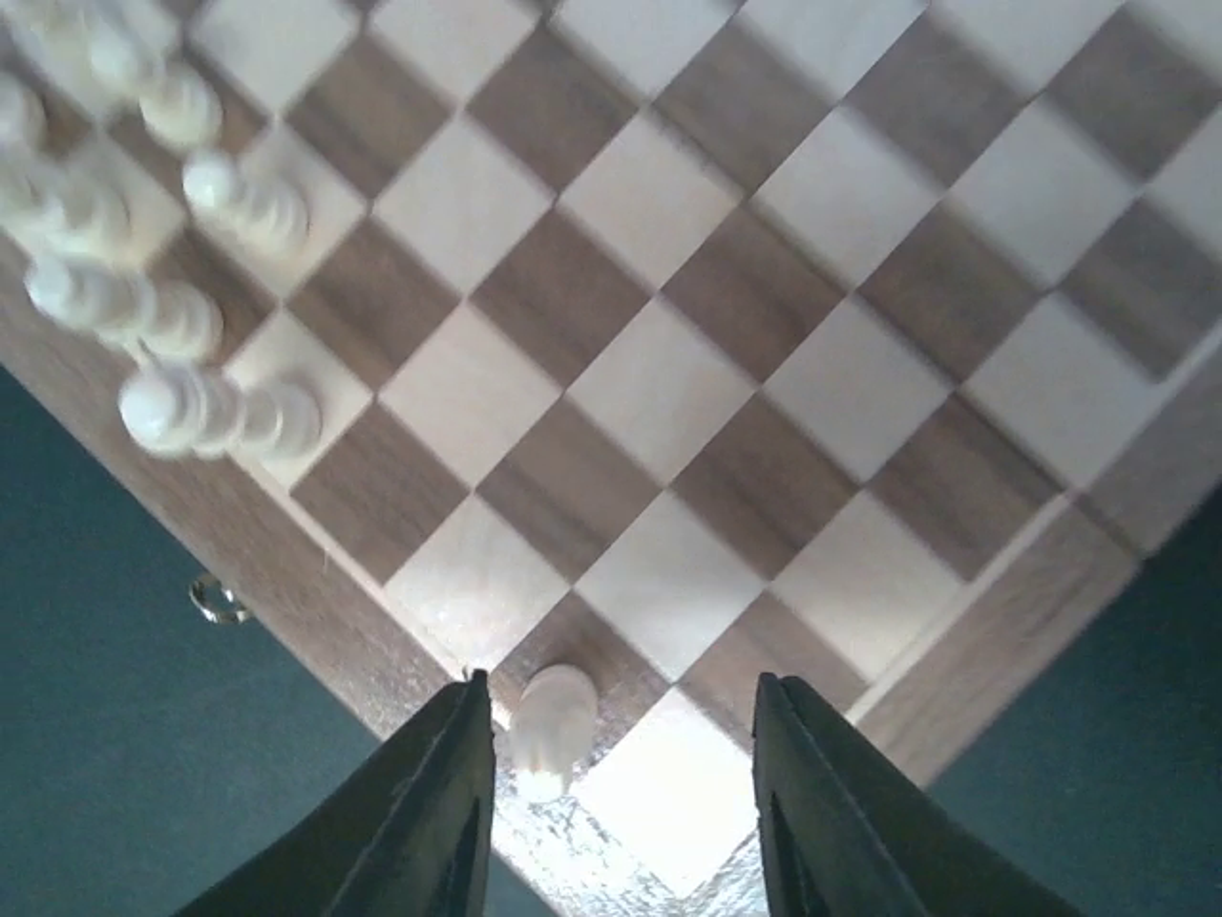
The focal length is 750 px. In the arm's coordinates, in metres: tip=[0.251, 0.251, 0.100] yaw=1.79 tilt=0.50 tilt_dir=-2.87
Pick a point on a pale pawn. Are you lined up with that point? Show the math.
Pale pawn: pixel (260, 211)
Going straight down, the gripper lands at: (631, 627)
Error right in the picture ≈ -0.082 m
Error up in the picture ≈ 0.092 m
Picture right, in the arm's axes = (cos(yaw), sin(yaw)) = (cos(1.79), sin(1.79)) = (-0.217, 0.976)
Picture up, in the arm's axes = (-sin(yaw), cos(yaw)) = (-0.976, -0.217)
Move = error right * picture right + error up * picture up = -0.082 * (-0.217, 0.976) + 0.092 * (-0.976, -0.217) = (-0.072, -0.100) m
Goal = tip + move = (0.251, 0.251) + (-0.072, -0.100) = (0.179, 0.151) m
Distance to move = sqrt((-0.072)^2 + (-0.100)^2) = 0.123 m
Lined up (within 0.02 m)? 0.123 >= 0.02, so no
